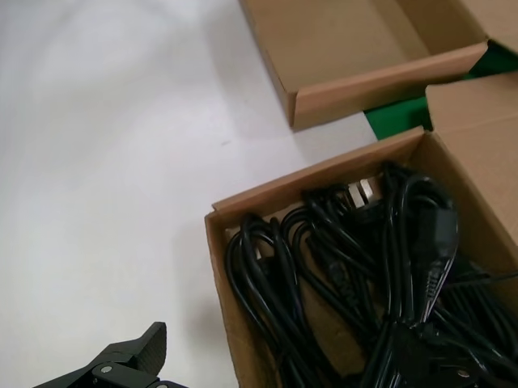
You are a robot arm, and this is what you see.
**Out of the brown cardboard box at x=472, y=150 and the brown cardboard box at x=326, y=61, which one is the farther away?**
The brown cardboard box at x=326, y=61.

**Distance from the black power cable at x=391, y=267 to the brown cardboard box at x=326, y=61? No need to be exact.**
24 cm.

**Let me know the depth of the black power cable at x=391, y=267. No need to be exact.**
21 cm.

